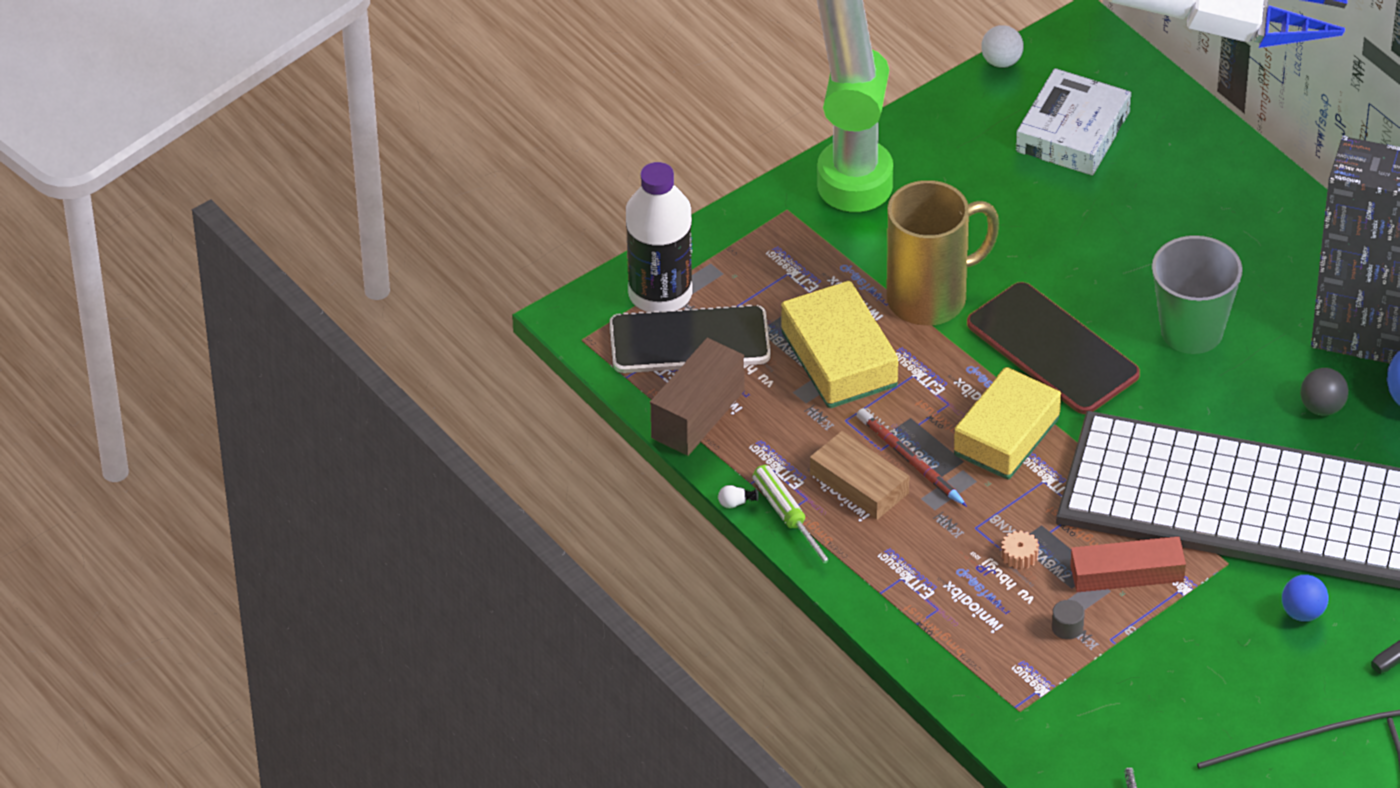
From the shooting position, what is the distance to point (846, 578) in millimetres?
4622

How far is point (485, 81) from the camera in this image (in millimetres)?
6071

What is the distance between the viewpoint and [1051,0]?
615.1 cm

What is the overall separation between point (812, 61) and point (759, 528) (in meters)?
1.513

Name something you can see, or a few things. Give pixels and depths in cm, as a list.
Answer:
- ball [1304,598]: 455.4 cm
- sponge [839,344]: 475.6 cm

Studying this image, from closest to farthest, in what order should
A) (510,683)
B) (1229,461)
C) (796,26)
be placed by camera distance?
1. (510,683)
2. (1229,461)
3. (796,26)

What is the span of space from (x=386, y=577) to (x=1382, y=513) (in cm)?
88.0

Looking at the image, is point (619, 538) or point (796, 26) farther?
point (796, 26)

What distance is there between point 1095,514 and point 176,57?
1275 mm

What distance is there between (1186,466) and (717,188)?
136.6 centimetres

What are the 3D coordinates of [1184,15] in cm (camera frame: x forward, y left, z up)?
(466.1, -42.9, 33.5)

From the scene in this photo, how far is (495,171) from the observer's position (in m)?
5.972

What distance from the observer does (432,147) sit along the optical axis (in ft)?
19.684

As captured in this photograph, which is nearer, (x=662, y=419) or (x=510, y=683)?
(x=510, y=683)

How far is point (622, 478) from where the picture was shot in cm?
565.5

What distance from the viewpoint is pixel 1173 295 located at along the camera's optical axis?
186.42 inches

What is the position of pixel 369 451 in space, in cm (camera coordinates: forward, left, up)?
(440.8, 27.7, -4.8)

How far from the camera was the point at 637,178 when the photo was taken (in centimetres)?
596.2
